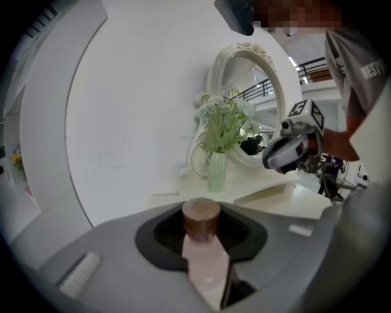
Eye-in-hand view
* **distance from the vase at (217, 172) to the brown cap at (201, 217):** 19.9 centimeters.
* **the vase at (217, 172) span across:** 5.4 centimeters.
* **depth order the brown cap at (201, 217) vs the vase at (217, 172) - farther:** The vase.
